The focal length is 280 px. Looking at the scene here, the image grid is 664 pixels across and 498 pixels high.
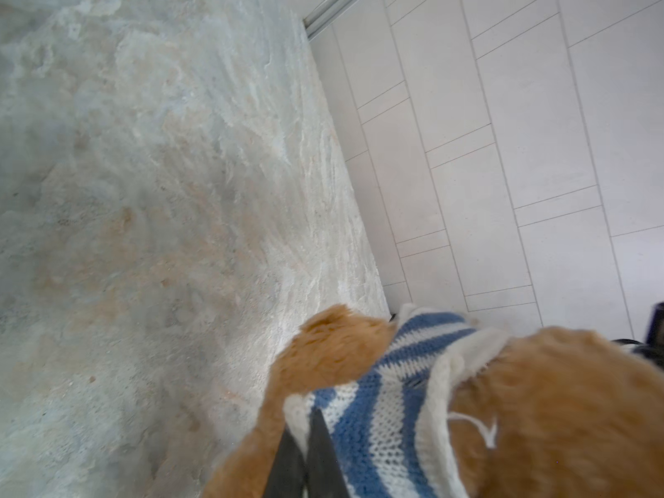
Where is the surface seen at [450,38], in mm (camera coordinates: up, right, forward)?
(409, 243, 636)

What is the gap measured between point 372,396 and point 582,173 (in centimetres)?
70.4

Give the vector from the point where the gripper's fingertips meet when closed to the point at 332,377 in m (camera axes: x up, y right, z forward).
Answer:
(0.004, 0.010, 0.027)

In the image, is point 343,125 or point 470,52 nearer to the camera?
point 470,52

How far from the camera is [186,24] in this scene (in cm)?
34.6

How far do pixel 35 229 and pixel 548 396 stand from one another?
29.4 cm

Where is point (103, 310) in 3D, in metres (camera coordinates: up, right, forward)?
(-0.044, -0.175, 0.194)

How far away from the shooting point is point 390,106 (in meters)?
0.706

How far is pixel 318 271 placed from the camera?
473 millimetres

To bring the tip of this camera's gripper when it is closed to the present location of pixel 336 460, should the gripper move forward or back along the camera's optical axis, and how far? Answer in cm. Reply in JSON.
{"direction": "back", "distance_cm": 2.3}

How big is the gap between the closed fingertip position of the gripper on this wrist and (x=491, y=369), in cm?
7.7

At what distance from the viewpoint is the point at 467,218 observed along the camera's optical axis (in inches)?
27.10

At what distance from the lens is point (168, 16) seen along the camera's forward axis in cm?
32.5

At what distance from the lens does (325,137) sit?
634 millimetres

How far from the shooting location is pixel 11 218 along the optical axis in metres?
0.163

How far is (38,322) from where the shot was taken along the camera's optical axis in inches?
6.33

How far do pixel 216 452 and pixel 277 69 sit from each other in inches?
21.93

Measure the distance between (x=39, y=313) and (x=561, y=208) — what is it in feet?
2.642

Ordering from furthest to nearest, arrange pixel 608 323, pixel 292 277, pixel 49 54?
1. pixel 608 323
2. pixel 292 277
3. pixel 49 54

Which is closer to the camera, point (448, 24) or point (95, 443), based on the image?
point (95, 443)

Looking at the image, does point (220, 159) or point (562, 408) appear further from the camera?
point (220, 159)

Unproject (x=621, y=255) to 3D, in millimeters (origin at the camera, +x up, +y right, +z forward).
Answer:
(-14, 553, 599)

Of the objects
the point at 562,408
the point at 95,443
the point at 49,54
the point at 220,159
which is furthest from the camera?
the point at 220,159

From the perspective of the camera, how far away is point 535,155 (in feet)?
2.033

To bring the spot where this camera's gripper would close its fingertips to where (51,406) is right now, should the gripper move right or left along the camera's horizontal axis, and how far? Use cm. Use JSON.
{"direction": "left", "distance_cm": 17.0}

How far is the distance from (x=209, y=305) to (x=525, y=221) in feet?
2.174

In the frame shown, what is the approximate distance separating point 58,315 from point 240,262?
0.576 feet
